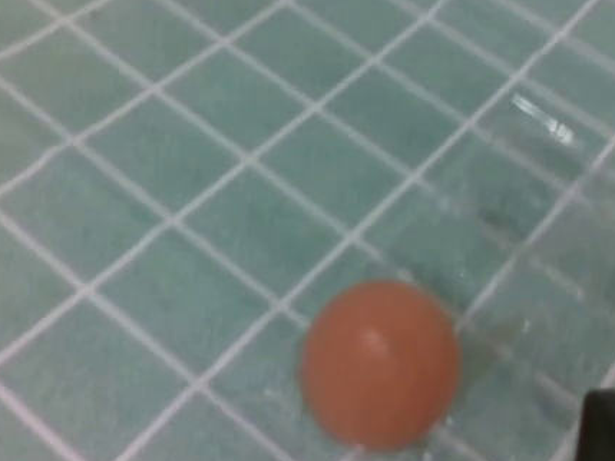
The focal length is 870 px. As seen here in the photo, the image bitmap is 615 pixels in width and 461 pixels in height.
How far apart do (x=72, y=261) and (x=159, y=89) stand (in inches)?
3.24

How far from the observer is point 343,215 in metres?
0.31

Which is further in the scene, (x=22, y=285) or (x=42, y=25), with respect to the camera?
(x=42, y=25)

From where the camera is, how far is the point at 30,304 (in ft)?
0.88

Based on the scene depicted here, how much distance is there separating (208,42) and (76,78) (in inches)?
2.16

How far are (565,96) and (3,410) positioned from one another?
251 millimetres

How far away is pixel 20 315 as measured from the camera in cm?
26.4

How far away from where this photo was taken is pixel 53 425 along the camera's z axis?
0.25 metres

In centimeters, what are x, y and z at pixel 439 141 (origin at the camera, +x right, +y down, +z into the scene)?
(5.1, -3.5, 33.8)

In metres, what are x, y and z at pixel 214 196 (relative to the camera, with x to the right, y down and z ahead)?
(-0.033, -0.012, 0.303)

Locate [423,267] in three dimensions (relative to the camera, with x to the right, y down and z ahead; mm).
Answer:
(40, 13, 303)

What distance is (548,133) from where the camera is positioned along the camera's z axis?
0.35m

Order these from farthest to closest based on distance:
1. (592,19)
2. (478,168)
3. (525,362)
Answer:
(592,19) → (478,168) → (525,362)

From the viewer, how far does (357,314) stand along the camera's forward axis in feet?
0.80

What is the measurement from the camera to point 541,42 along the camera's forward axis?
15.08 inches

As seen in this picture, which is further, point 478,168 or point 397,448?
point 478,168

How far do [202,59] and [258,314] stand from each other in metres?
0.12

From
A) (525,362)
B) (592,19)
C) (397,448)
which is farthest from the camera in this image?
(592,19)

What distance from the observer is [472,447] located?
26.7 centimetres

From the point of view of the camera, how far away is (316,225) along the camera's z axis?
0.997ft

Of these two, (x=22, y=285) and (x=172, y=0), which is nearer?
(x=22, y=285)

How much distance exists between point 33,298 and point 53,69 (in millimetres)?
98

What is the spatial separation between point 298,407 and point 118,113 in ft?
0.42
